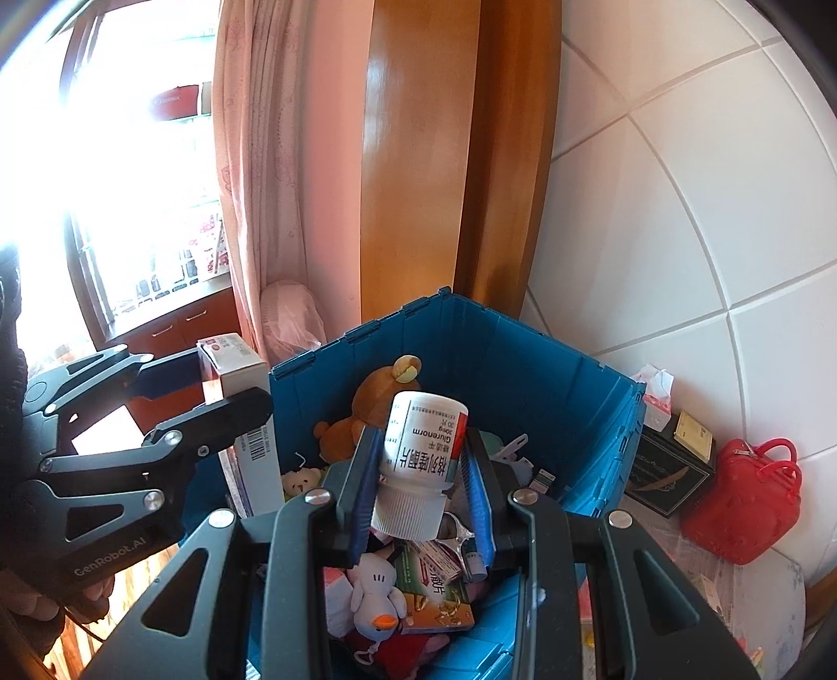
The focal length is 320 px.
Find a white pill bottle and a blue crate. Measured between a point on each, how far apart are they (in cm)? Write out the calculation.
White pill bottle: pixel (419, 450), depth ≈ 10.2 cm
Blue crate: pixel (523, 356), depth ≈ 54.3 cm
Offset in the image plane ≈ 18.7 cm
Depth offset = 54.3 − 10.2 = 44.1 cm
Straight-line distance = √(offset in the image plane² + depth offset²) = √(18.7² + 44.1²) = 47.9 cm
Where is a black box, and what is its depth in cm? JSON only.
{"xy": [670, 471], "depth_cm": 46.6}
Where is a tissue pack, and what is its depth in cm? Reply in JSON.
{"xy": [654, 393], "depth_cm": 48.3}
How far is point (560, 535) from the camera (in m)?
0.061
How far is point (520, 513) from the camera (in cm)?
7.2
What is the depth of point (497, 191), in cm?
54.2
